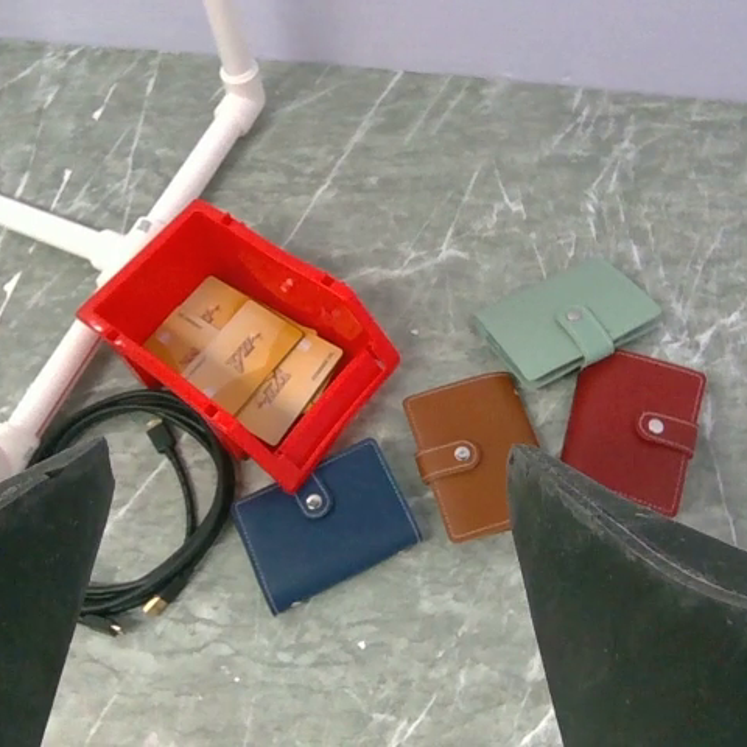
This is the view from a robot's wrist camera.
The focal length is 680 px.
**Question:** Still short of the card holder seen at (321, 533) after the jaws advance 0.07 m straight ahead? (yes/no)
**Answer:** Yes.

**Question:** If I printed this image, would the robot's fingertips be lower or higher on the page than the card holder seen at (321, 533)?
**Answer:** Higher.

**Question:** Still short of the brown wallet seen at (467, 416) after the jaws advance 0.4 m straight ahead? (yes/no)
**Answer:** No.

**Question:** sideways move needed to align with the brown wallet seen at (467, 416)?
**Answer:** 9.6 cm to the right.

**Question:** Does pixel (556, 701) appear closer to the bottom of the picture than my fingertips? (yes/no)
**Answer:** Yes.

